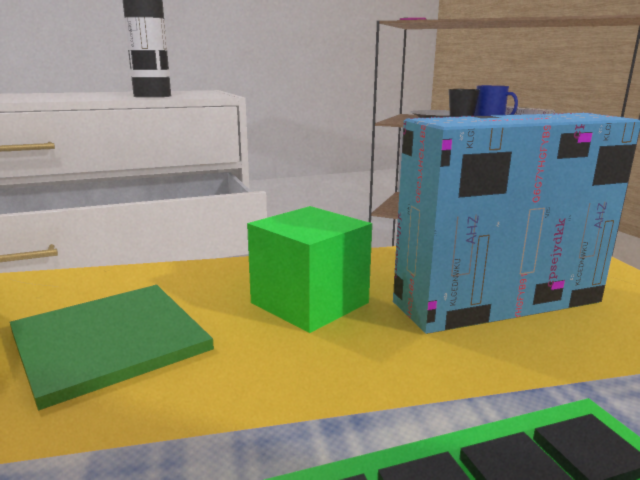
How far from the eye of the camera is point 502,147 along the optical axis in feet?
0.543

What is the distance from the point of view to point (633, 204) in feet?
7.352

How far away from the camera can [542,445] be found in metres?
0.109

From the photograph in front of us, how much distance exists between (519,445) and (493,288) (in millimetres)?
85

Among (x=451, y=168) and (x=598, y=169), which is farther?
(x=598, y=169)

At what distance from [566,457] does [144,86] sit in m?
1.057

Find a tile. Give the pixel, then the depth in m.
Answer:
(104, 343), 0.167 m

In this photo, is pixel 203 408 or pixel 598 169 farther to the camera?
pixel 598 169

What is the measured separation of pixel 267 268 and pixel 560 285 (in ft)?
0.374

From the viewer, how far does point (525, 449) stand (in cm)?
10.5

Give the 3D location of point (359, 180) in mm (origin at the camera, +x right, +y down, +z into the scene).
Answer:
(258, -389, 3273)

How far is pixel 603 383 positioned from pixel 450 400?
1.96 inches

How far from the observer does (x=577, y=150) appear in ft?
0.578

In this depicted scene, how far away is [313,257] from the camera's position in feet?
0.570

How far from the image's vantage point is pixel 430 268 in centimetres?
17.3

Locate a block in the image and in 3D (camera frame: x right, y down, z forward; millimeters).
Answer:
(309,265), at (-4, 9, 173)

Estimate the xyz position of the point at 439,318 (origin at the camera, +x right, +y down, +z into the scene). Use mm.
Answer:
(43, 28, 181)

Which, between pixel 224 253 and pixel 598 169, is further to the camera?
pixel 224 253

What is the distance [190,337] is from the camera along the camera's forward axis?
0.560ft
